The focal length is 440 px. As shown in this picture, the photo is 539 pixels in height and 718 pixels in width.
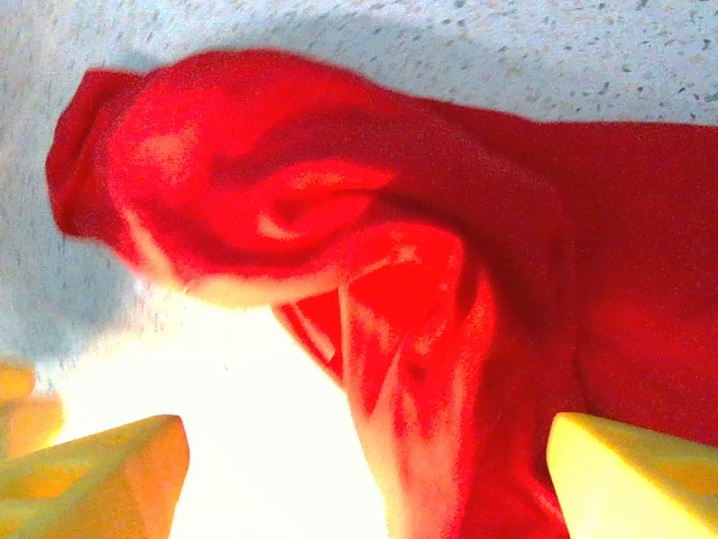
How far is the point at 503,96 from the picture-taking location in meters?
0.187

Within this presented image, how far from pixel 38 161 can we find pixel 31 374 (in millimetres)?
132

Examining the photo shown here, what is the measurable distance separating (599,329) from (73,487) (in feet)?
0.543

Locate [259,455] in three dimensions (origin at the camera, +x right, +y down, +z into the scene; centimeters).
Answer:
(-5.1, 9.2, 22.2)

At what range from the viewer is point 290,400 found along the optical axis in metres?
0.217

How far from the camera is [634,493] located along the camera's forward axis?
6.6 cm

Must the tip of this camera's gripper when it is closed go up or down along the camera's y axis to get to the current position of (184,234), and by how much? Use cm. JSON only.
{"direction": "up", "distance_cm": 5.0}

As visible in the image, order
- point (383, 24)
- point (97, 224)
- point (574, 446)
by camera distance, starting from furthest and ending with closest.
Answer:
point (97, 224)
point (383, 24)
point (574, 446)

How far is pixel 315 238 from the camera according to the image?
0.475ft

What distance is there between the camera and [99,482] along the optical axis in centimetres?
6.5

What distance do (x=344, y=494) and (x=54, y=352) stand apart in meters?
0.199

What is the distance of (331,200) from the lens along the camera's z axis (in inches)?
5.58

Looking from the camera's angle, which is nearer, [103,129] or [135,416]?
[103,129]

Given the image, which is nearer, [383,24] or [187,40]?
[383,24]

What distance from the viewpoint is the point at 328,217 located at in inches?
5.60

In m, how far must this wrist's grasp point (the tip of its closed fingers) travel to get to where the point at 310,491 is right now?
0.142

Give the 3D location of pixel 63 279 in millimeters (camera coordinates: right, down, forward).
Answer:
(-181, 3, 265)

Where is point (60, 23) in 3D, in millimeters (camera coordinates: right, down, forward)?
(-185, -155, 268)

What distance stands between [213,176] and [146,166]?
0.036 meters

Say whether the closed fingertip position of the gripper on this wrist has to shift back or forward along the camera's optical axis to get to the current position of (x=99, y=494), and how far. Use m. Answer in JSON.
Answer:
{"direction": "back", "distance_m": 0.028}

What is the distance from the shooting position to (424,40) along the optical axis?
0.649 ft

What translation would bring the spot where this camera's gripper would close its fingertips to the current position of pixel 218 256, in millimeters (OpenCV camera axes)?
(-55, -41, 71)

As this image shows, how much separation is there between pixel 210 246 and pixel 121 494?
0.108 meters

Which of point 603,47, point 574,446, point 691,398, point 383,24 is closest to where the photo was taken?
point 574,446

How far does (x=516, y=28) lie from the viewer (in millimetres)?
186

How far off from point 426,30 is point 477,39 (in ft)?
0.077

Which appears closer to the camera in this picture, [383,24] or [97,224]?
[383,24]
